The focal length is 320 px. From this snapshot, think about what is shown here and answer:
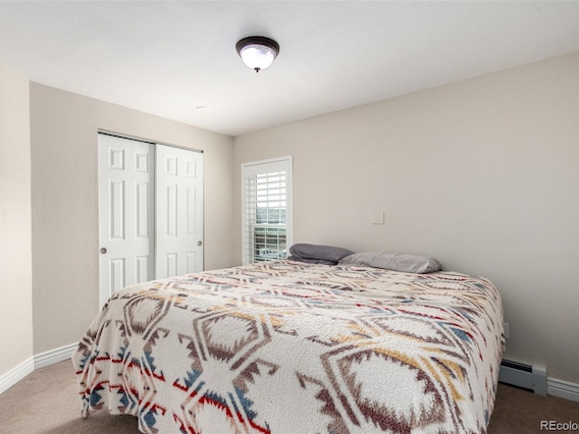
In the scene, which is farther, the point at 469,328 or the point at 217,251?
the point at 217,251

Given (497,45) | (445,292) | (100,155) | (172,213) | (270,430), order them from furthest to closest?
(172,213) > (100,155) > (497,45) > (445,292) > (270,430)

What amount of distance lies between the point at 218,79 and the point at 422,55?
1539 mm

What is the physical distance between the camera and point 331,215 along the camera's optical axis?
11.3 feet

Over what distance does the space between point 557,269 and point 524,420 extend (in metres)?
1.01

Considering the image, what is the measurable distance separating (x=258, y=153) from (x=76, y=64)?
2173 millimetres

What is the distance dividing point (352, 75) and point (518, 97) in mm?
1225

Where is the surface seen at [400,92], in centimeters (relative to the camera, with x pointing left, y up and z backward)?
(-98, 111, -291)

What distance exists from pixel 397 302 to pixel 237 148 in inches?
132

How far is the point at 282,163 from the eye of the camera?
3.88 meters

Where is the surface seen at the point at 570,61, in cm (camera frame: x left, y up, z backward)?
(-191, 106, -225)

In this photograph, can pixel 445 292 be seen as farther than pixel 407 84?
No

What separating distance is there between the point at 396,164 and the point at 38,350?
3481 millimetres

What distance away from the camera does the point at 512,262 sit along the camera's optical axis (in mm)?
2446

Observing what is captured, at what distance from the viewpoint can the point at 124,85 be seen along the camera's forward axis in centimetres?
269

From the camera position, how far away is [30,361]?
2.53 m

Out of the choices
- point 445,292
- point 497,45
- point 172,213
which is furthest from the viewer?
point 172,213

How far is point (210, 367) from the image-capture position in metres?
1.31

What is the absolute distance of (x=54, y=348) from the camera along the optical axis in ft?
8.91

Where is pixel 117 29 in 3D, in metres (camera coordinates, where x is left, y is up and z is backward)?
(1.02, 1.12, -1.89)

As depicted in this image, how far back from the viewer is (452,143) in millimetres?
2716

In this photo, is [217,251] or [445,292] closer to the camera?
[445,292]

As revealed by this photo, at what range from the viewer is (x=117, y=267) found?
10.6 feet
